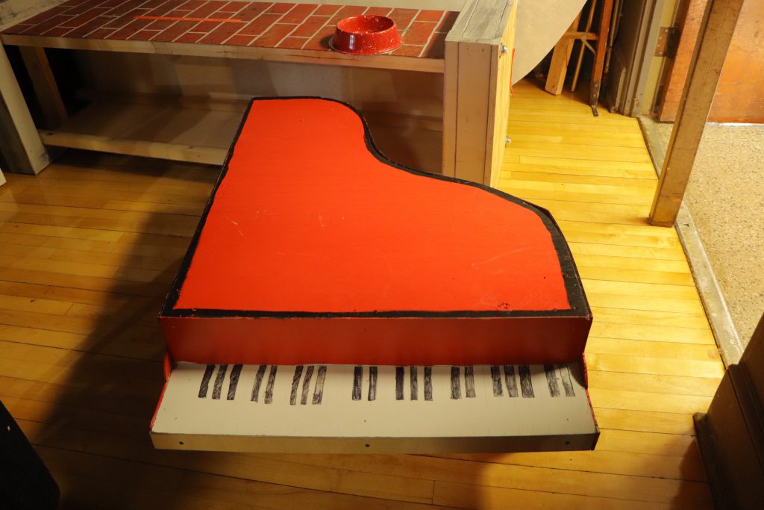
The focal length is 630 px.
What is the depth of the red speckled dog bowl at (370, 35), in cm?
220.7
